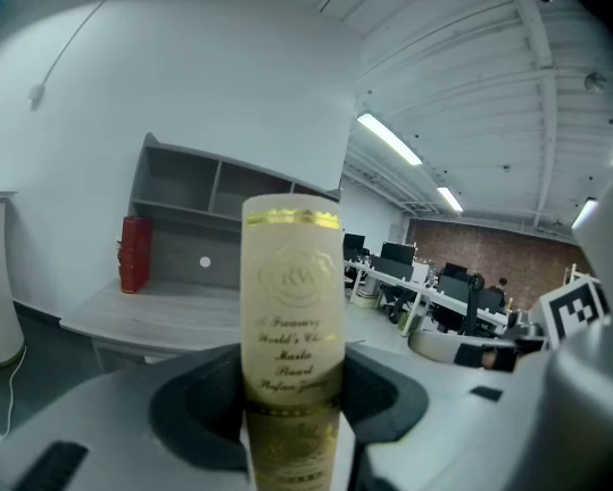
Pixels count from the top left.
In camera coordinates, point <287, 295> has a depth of 6.6 cm.
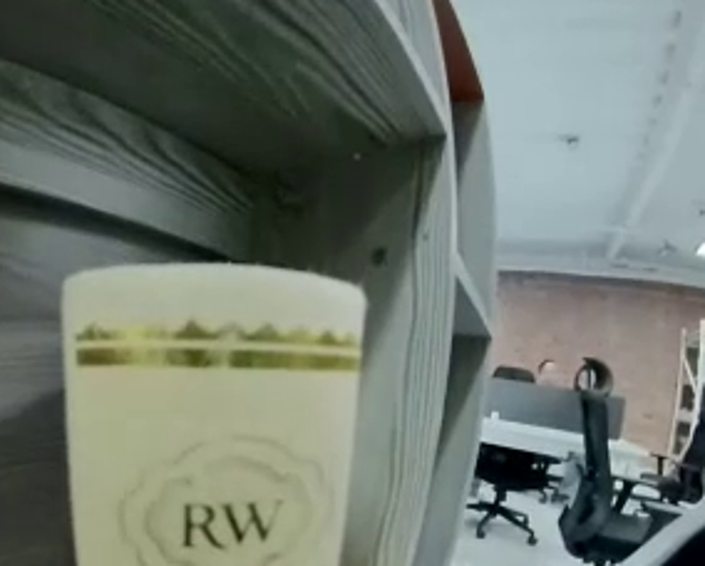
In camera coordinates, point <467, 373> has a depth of 39.6 cm.
